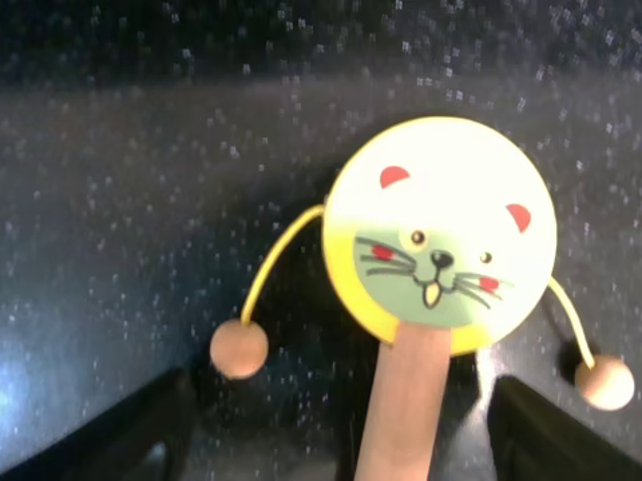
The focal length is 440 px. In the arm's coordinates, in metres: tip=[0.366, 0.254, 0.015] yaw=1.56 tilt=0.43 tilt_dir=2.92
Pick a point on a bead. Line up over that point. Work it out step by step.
Bead: at (240, 349)
Where the gripper would land: (342, 376)
Error right in the image: about -0.022 m
Error up in the image: about 0.009 m
Image right, in the arm's axes = (cos(yaw), sin(yaw)) = (cos(1.56), sin(1.56)) = (0.011, 1.000)
Image up, in the arm's axes = (-sin(yaw), cos(yaw)) = (-1.000, 0.011)
Move = error right * image right + error up * image up = -0.022 * (0.011, 1.000) + 0.009 * (-1.000, 0.011) = (-0.009, -0.022) m
New position = tip + move = (0.366, 0.254) + (-0.009, -0.022) = (0.357, 0.232) m
Distance to move = sqrt((-0.009)^2 + (-0.022)^2) = 0.024 m
Lined up already (within 0.02 m)? 0.024 >= 0.02, so no
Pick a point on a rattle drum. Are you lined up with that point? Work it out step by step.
Rattle drum: at (442, 234)
Where the gripper would land: (342, 376)
Error right in the image: about 0.018 m
Error up in the image: about 0.034 m
Image right, in the arm's axes = (cos(yaw), sin(yaw)) = (cos(1.56), sin(1.56)) = (0.011, 1.000)
Image up, in the arm's axes = (-sin(yaw), cos(yaw)) = (-1.000, 0.011)
Move = error right * image right + error up * image up = 0.018 * (0.011, 1.000) + 0.034 * (-1.000, 0.011) = (-0.034, 0.018) m
New position = tip + move = (0.366, 0.254) + (-0.034, 0.018) = (0.332, 0.272) m
Distance to move = sqrt((-0.034)^2 + 0.018^2) = 0.038 m
Lined up (within 0.02 m)? 0.038 >= 0.02, so no
